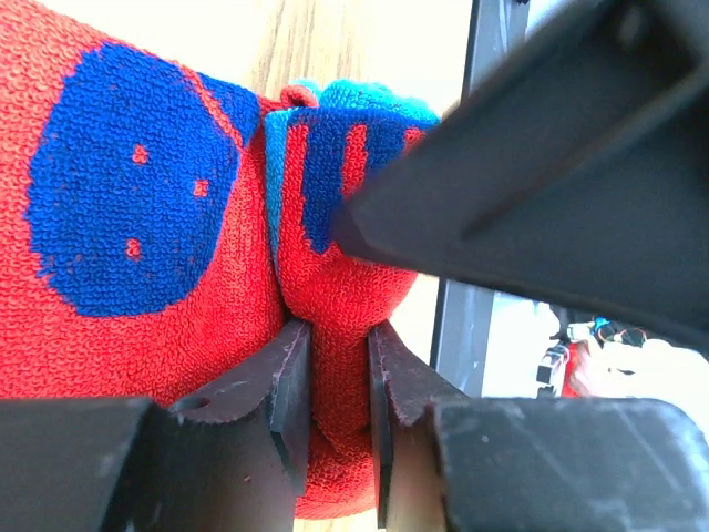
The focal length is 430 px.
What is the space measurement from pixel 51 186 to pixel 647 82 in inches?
4.57

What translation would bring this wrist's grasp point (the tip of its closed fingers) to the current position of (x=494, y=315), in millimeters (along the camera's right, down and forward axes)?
(142, 26, 279)

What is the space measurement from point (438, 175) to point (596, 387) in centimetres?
100.8

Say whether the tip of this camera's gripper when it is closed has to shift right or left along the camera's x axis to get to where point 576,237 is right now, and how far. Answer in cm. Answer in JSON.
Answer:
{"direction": "right", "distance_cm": 5.0}

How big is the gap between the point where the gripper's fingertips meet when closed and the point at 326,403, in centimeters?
3.0

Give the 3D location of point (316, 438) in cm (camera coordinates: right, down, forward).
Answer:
(-1.3, 5.2, 13.4)

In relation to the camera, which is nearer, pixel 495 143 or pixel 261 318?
pixel 495 143

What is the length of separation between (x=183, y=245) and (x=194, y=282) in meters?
0.010

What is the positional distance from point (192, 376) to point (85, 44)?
0.081 m

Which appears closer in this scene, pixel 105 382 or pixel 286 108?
pixel 105 382

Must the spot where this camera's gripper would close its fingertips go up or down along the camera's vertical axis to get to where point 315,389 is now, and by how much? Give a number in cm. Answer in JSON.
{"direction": "down", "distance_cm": 2.0}

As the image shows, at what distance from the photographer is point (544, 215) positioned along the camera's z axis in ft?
0.292

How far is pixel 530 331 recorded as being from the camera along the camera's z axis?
643 mm

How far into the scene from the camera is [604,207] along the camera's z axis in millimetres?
84

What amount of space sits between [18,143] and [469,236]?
3.58 inches

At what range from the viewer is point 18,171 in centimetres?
8.1

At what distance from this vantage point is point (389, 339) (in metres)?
0.113

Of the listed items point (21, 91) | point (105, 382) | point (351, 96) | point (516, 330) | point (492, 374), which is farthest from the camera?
point (516, 330)

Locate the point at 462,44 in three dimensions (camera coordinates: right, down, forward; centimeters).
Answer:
(6.6, -14.2, 26.9)

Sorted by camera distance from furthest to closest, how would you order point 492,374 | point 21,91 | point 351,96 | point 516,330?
point 516,330 → point 492,374 → point 351,96 → point 21,91

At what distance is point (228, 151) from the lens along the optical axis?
12.2cm

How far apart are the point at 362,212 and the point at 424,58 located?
0.519ft

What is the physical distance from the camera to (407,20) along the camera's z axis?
0.667ft

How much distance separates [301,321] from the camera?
0.429 ft

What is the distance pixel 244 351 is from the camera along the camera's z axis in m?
0.128

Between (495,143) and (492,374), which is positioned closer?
(495,143)

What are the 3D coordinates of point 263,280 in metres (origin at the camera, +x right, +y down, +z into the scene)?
(-0.029, 0.003, 0.132)
